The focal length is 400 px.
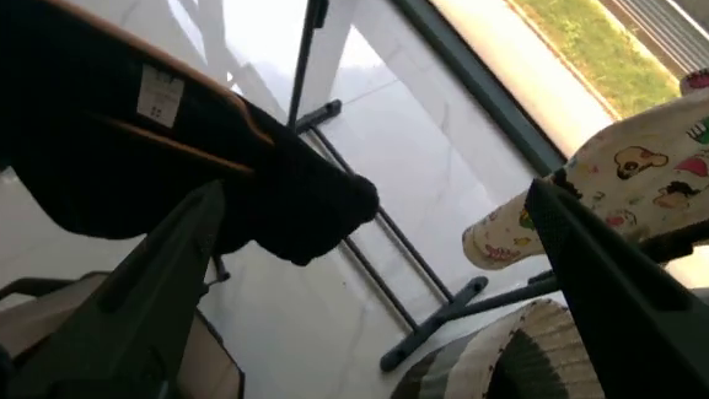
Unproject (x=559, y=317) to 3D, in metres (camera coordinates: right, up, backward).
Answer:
(0.360, -0.207, -0.705)

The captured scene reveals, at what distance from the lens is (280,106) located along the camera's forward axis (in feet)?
3.540

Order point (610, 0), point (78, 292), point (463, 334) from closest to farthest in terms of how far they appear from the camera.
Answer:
1. point (78, 292)
2. point (463, 334)
3. point (610, 0)

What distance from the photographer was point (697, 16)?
10.569ft

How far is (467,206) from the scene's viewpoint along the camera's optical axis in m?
1.089

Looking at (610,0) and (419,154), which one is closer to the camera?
(419,154)

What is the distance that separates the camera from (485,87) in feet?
3.960

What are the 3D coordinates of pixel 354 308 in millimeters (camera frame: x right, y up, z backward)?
(0, -263, -957)

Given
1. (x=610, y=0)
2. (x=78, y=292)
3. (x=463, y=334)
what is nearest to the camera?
(x=78, y=292)

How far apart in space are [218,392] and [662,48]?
4281 mm

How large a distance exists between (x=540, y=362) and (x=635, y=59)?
3752 millimetres

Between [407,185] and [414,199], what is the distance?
0.042 meters

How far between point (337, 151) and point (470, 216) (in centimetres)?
39.9

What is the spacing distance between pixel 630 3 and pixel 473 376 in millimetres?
4052

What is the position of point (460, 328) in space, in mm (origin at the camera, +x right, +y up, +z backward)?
(257, -314, -972)

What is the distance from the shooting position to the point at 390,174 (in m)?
1.082

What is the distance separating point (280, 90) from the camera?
43.00 inches

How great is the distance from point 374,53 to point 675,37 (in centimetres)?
347.1

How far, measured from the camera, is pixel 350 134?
1.101 metres

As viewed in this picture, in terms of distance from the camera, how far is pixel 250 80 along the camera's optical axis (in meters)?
1.082

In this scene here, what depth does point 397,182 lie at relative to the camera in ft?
3.538

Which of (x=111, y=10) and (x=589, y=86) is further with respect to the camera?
(x=589, y=86)

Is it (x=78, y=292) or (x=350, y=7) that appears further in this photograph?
(x=350, y=7)
